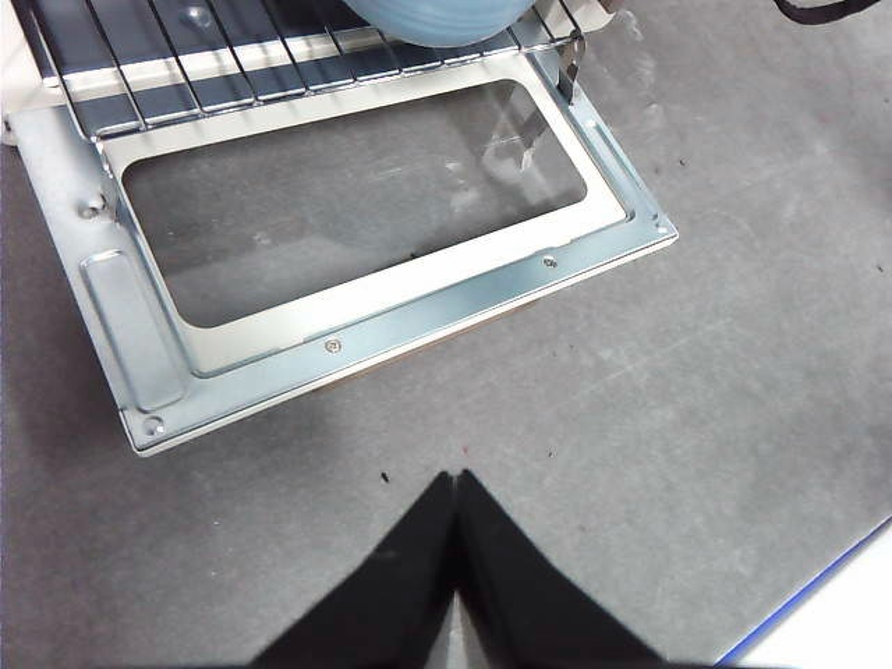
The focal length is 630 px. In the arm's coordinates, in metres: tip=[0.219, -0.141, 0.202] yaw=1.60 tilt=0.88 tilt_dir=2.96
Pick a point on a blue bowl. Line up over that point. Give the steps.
Blue bowl: pixel (420, 21)
Going straight down, the gripper lands at: (357, 595)
Gap right in the picture ≈ 0.000 m
Gap up in the picture ≈ 0.224 m
Picture right, in the arm's axes = (cos(yaw), sin(yaw)) = (cos(1.60), sin(1.60)) = (-0.029, 1.000)
Picture up, in the arm's axes = (-sin(yaw), cos(yaw)) = (-1.000, -0.029)
Move = gap right × picture right + gap up × picture up = 0.000 × (-0.029, 1.000) + 0.224 × (-1.000, -0.029) = (-0.224, -0.006) m
Target = tip + move = (0.219, -0.141) + (-0.224, -0.006) = (-0.005, -0.147) m
Distance to move = √((-0.224)² + (-0.006)²) = 0.224 m
Lined up to begin with (within 0.02 m)? 0.224 ≥ 0.02, so no
